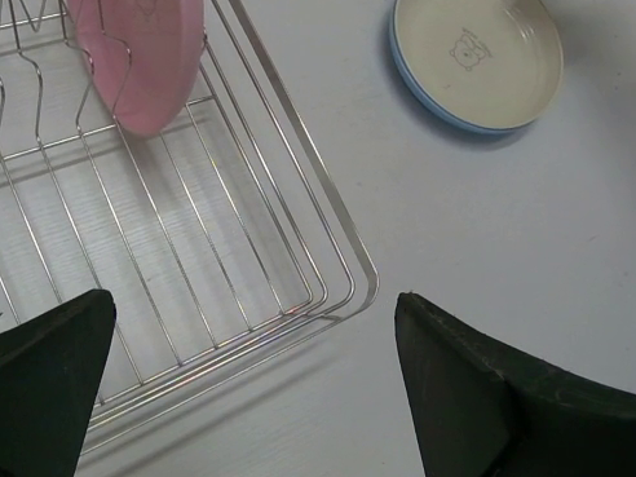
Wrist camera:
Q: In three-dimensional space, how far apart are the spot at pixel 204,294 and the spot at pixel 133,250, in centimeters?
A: The distance is about 6.7 centimeters.
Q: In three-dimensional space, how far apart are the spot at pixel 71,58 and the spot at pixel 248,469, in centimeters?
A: The distance is about 37.0 centimeters.
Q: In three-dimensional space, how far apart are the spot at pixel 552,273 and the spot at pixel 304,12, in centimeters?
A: The distance is about 36.7 centimeters.
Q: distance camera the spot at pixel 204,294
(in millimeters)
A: Close to 408 millimeters.
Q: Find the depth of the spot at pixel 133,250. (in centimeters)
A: Depth: 39.6 centimeters.
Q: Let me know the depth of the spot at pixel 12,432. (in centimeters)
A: 8.9 centimeters or so.
